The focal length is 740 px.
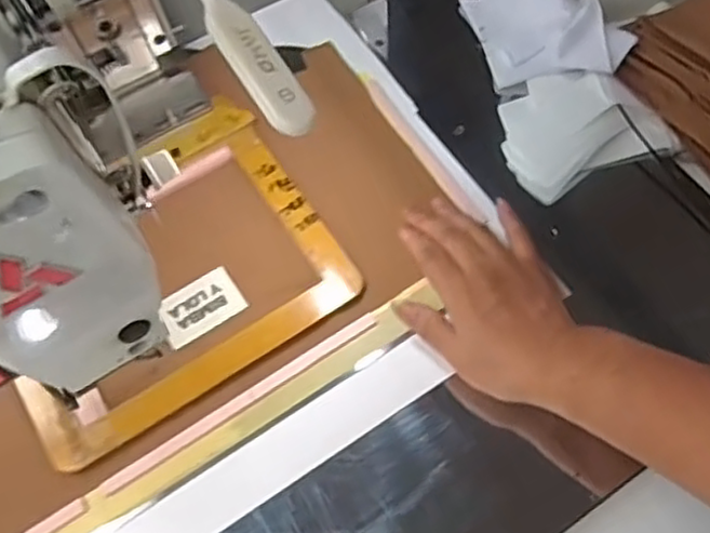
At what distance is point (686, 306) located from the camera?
59.7 centimetres

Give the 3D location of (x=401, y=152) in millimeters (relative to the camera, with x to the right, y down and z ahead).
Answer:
(38, -92, 599)

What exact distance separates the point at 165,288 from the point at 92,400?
97mm

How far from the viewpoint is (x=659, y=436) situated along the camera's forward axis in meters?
0.40

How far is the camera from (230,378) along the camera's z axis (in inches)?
20.98

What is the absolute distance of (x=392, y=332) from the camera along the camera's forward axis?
1.741ft

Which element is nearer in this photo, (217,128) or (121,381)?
(121,381)

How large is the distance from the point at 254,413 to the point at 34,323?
182 mm

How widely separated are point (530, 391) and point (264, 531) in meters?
0.19

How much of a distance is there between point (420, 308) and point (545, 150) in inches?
6.92

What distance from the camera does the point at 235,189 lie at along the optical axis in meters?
0.60

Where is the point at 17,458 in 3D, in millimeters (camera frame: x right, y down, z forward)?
(-219, 126, 509)

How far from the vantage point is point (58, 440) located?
0.51 meters

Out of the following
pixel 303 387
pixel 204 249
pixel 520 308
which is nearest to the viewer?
pixel 520 308

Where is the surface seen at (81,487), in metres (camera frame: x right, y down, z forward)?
(-0.178, 0.145, 0.505)

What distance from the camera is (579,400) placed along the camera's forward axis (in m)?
0.44

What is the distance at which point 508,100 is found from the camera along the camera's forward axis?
0.62 m

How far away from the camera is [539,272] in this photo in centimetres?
50.1

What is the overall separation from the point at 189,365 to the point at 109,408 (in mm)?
58

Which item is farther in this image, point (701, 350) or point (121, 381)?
point (701, 350)

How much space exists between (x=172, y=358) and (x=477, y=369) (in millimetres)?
217

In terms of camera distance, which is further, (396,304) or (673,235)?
(673,235)

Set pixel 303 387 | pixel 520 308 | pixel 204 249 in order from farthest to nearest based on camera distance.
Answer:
pixel 204 249
pixel 303 387
pixel 520 308
